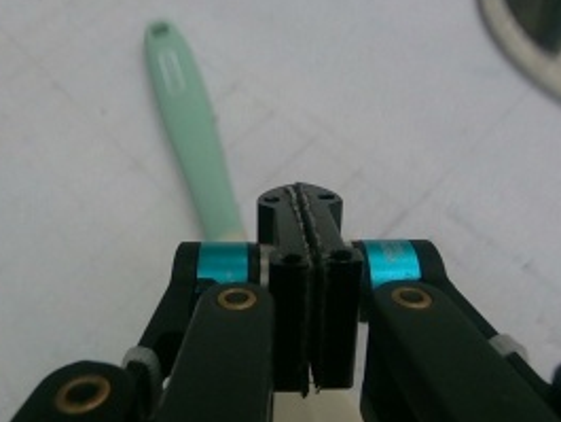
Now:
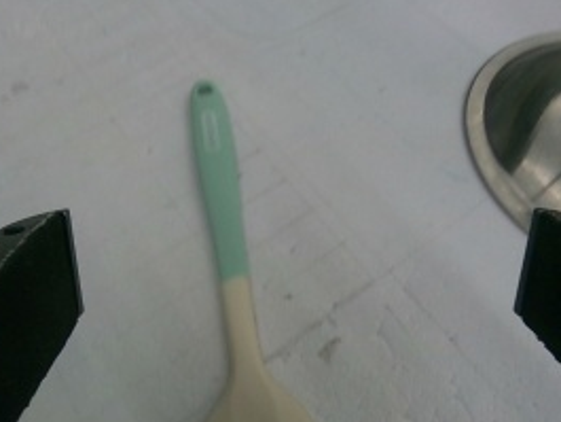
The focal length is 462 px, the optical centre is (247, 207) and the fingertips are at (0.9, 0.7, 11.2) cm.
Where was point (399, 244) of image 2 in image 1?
[430, 162]
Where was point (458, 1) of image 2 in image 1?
out of view
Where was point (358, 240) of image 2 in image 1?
[377, 166]
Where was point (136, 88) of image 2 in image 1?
[80, 45]
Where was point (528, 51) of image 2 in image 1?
out of view
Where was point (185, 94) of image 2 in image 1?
[138, 41]
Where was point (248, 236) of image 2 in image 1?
[236, 186]
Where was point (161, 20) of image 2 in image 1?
out of view
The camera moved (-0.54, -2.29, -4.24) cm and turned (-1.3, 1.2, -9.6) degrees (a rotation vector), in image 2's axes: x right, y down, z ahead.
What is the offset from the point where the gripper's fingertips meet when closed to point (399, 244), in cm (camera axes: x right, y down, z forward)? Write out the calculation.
In image 1: (430, 162)
Lens distortion: small
Without the rotation = (430, 162) rotated by (1.3, -1.2, 9.6) degrees = (425, 182)
Shift in y = 182 - 244 = -62 px
Pixels from centre = 182 - 207 = -25 px
Depth = (focal length * move down - pixels from centre * move ahead) / shift = (462 * (-2.29) - (-25) * (-4.24)) / (-62) = (-1057.98 - 106) / (-62) = -1163.98 / (-62) = 18.8 cm
Right of the camera = (x - centre x) * depth / focal length = (399 - 247) * 18.8 / 462 = 6.2 cm
Down from the camera = (y - centre y) * depth / focal length = (244 - 207) * 18.8 / 462 = 1.5 cm
From the fingertips = (right, down, depth) - fingertips = (6.2, 1.5, 18.8) - (0.9, 0.7, 11.2) = (5.3, 0.8, 7.6) cm
Would the fingertips close on that exact spot? no
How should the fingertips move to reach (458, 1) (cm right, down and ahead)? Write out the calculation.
In image 1: out of view, so can't triangulate
Depth by eye ≈ 26.1 cm
Right of the camera ≈ 12.1 cm
Down from the camera ≈ -11.8 cm
From the fingertips = (right, down, depth) - fingertips = (12.1, -11.8, 26.1) - (0.9, 0.7, 11.2) = (11.2, -12.5, 14.9) cm
Would the fingertips close on that exact spot? no
